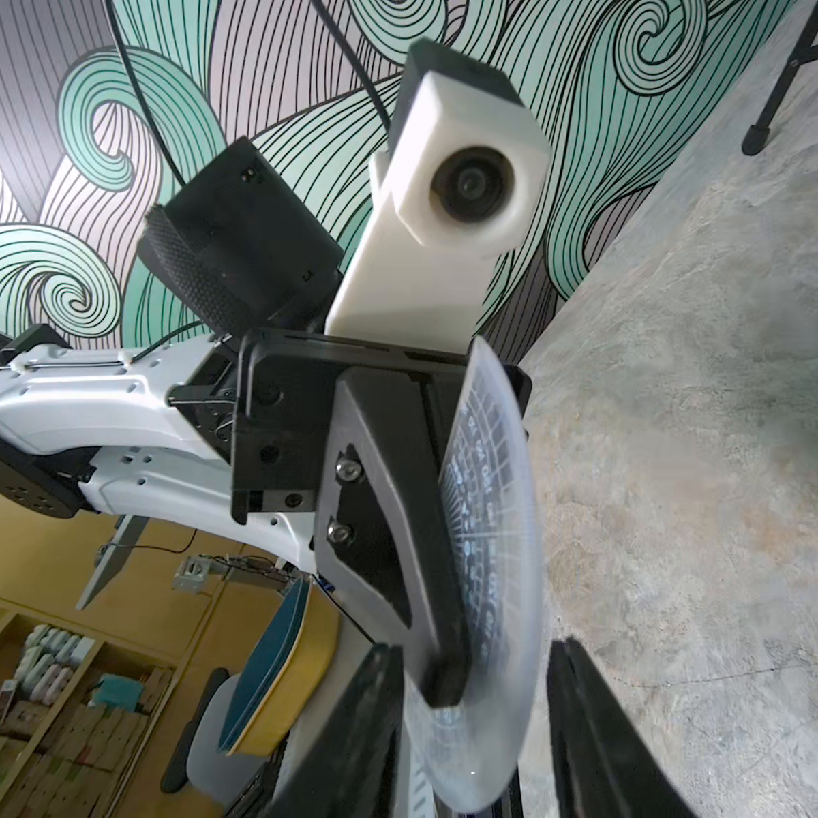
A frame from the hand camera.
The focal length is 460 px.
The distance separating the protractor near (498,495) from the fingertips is 0.04 m.
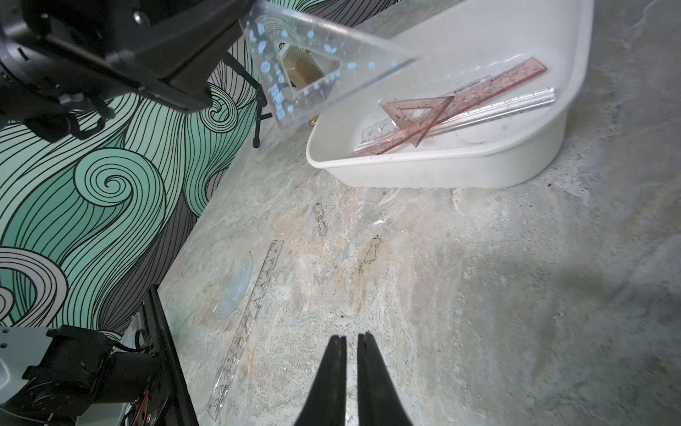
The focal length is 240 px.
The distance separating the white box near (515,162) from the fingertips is 0.15 m.
